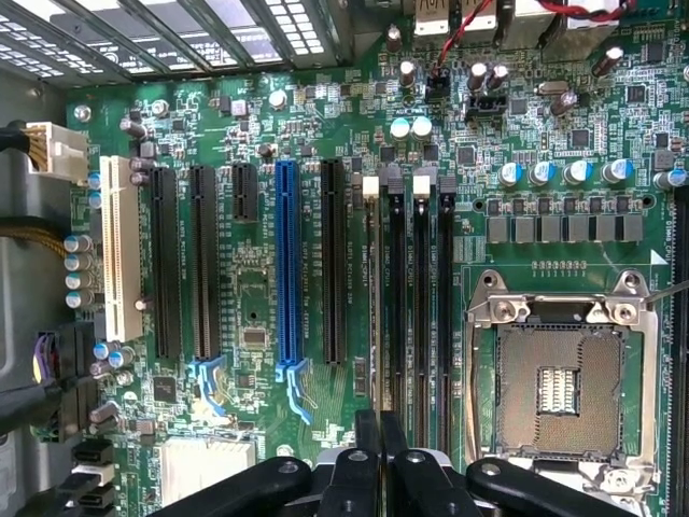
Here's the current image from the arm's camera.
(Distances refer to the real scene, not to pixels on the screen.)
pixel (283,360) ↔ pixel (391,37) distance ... 14.5 centimetres
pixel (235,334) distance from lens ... 20.3 centimetres
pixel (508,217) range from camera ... 17.9 centimetres
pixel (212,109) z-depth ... 20.0 centimetres
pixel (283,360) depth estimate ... 19.1 centimetres
